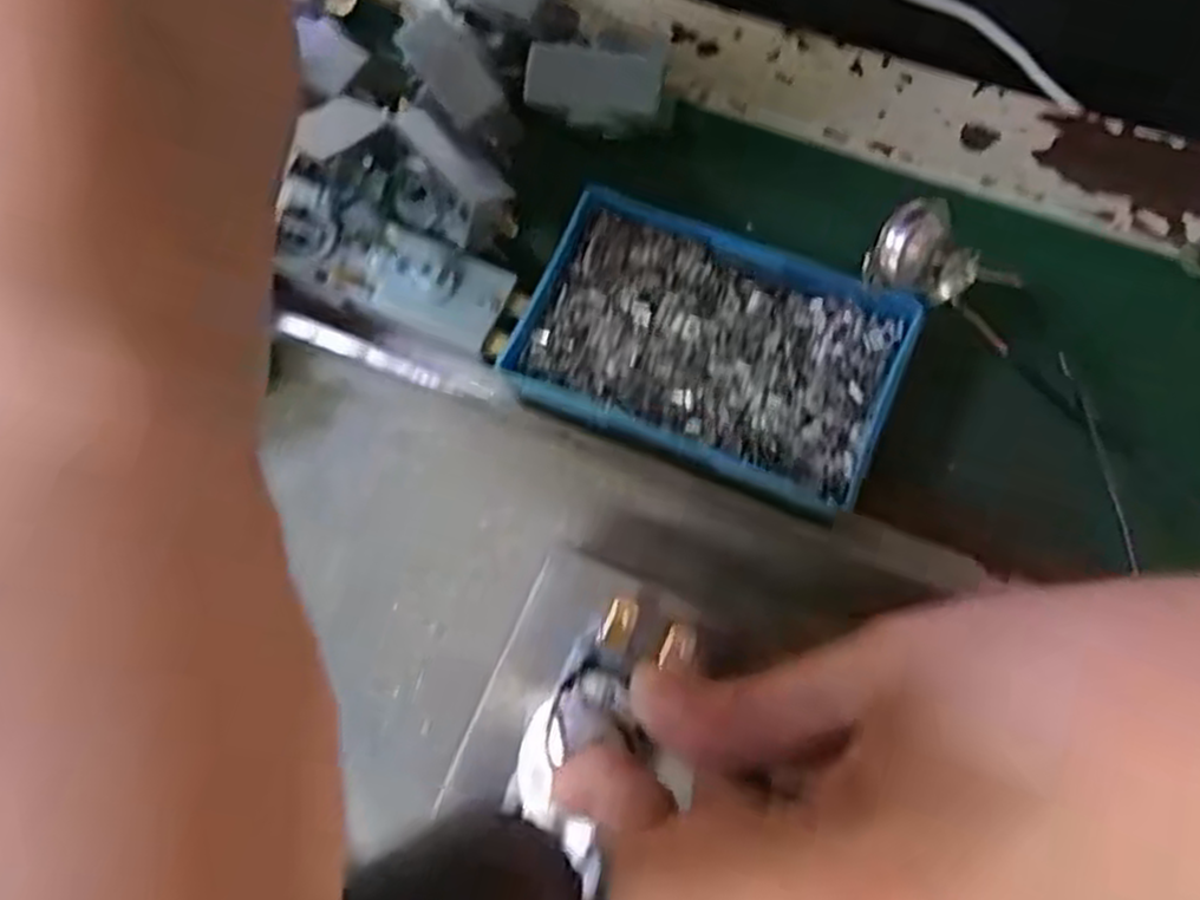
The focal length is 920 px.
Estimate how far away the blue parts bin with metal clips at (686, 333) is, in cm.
29.5
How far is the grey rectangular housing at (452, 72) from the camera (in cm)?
31.9
